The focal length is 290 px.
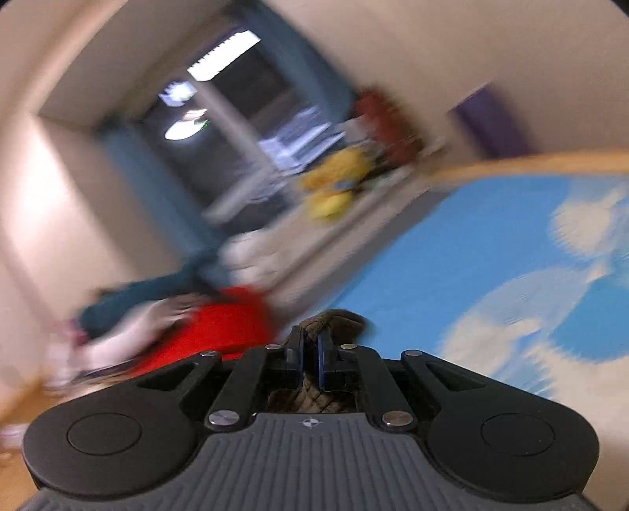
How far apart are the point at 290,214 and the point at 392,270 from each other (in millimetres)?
1398

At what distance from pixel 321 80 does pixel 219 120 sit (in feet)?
2.855

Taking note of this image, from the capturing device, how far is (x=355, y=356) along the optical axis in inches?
3.65

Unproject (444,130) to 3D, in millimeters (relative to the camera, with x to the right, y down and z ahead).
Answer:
(599, -611, 1140)

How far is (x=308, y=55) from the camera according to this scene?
1582 millimetres

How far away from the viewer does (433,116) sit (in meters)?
1.134

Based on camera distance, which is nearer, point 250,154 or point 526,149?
point 526,149

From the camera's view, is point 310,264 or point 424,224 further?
point 310,264

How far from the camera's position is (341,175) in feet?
4.295

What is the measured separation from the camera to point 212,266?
1.008m

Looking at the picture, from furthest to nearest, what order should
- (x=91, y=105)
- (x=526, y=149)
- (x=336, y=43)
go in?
(x=91, y=105) → (x=336, y=43) → (x=526, y=149)

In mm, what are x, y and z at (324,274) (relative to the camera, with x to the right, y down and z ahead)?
(53, 44, 1305)

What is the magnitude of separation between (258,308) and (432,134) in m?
1.063

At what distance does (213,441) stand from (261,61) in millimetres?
2482

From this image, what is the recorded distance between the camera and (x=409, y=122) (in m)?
1.154

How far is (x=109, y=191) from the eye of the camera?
1.550 meters

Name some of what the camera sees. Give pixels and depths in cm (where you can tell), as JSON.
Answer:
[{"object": "pants", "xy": [334, 318]}, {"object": "cloud sheet", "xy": [451, 251], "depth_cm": 65.8}, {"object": "red garment", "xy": [220, 326], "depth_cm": 88.3}, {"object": "dark window", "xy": [220, 117]}]

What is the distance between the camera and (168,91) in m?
1.902
